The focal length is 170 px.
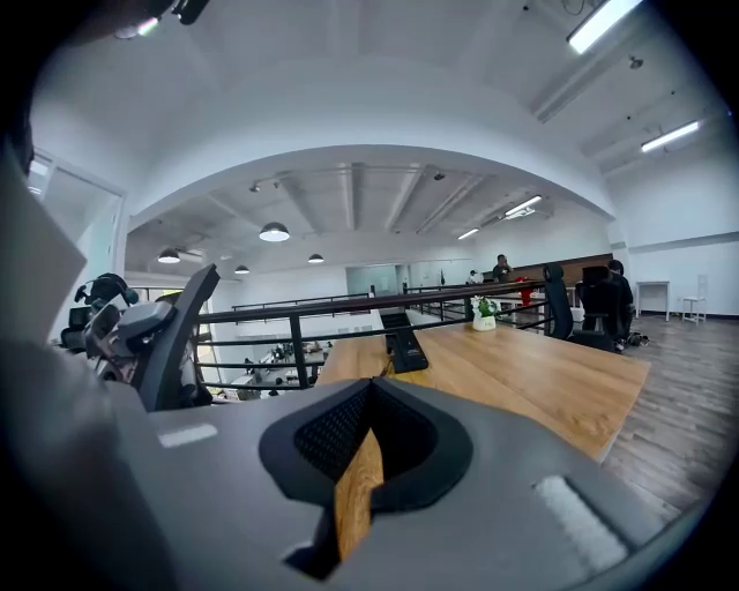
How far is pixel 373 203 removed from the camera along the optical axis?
493.7cm

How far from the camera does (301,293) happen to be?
22.068ft

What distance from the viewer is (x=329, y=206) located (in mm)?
4784

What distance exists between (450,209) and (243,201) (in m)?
5.757

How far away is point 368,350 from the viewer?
0.816 m

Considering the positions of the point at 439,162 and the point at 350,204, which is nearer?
the point at 439,162

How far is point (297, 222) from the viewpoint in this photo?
16.934ft

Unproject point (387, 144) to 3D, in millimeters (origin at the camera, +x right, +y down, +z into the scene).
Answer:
(120, -1153, 1126)

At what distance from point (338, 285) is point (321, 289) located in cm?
71.6

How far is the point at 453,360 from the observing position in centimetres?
60.7

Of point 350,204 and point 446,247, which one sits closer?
point 350,204

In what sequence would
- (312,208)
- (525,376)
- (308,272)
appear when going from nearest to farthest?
(525,376)
(312,208)
(308,272)

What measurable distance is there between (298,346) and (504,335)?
125.7 cm

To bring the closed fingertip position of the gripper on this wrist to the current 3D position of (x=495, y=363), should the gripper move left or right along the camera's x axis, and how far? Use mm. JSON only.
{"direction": "right", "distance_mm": 456}

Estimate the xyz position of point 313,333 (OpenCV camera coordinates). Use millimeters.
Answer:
(-2259, 1607, 6426)

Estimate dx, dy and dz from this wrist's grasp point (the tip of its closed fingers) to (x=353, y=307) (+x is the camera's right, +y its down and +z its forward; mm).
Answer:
(-117, 57, 1069)

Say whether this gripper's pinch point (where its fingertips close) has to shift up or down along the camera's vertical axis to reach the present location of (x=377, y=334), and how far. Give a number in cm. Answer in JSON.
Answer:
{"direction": "down", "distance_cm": 24.1}

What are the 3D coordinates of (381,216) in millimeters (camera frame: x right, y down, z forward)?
(337, -2642, 5829)

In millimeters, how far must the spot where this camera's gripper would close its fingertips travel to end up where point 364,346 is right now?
800

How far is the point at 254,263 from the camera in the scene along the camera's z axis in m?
6.241

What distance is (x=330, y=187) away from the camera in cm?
387.7

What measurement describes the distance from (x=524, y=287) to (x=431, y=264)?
19.077 feet

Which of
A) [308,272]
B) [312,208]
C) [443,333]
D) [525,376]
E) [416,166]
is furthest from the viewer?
[308,272]

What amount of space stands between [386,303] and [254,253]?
7.204 meters

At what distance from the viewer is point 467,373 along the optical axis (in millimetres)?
504

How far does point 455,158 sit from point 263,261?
7.181 m
